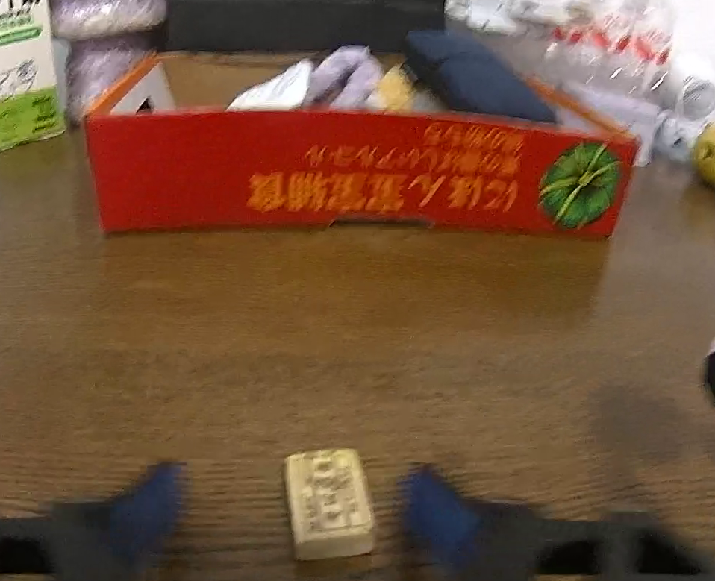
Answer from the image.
Estimate how far the spot at (x=246, y=447) lies from the spot at (x=375, y=357) in the physical scene.
[a] 40 mm
[b] 118 mm
[c] 68 mm
[d] 23 mm
[c] 68 mm
Can you tell me whether the spot at (x=333, y=80) or the spot at (x=363, y=438) is closer to the camera?
[a] the spot at (x=363, y=438)
[b] the spot at (x=333, y=80)
[a] the spot at (x=363, y=438)
Am I right that the spot at (x=576, y=480) is closer to the camera than the spot at (x=375, y=357), or not?
[a] No
[b] Yes
[b] Yes
